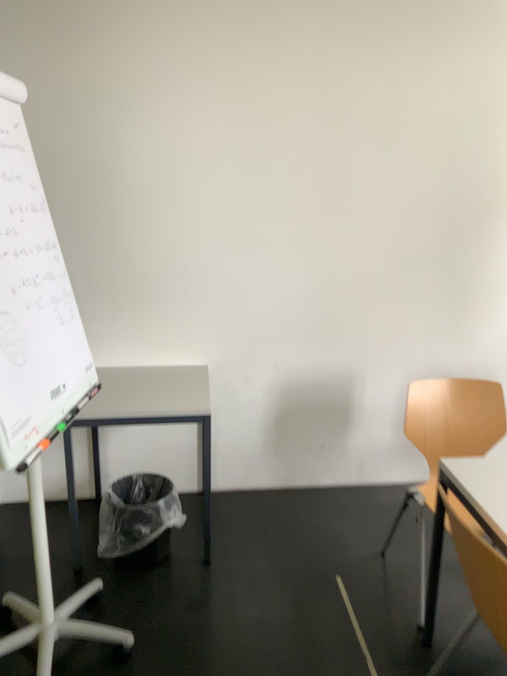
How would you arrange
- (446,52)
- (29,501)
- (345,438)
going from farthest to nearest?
(345,438) → (446,52) → (29,501)

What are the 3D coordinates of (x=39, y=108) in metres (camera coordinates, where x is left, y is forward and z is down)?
(0.96, 2.52, -1.00)

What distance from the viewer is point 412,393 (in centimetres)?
240

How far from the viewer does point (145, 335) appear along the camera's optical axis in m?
2.82

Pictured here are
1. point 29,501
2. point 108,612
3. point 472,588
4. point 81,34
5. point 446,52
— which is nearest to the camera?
point 472,588

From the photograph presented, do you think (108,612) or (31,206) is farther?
(108,612)

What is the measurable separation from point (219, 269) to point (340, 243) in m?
0.62

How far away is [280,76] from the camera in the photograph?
2.58 m

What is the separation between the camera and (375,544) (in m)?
2.60

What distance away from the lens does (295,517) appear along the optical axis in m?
2.83

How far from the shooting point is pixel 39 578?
6.21 feet

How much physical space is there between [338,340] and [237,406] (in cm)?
63

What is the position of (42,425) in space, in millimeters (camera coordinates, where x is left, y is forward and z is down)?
(591, 1577, 266)

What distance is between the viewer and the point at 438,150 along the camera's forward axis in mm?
2738

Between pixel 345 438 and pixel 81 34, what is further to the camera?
pixel 345 438

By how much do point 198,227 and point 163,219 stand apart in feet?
0.55

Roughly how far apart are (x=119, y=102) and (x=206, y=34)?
1.62ft

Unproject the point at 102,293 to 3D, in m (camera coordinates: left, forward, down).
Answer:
(0.73, 2.75, -0.18)

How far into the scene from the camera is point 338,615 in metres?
2.16

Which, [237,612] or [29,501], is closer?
[29,501]

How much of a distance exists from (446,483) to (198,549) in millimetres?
1288

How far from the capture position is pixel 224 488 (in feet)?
10.1

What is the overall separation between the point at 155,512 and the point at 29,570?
0.59 m
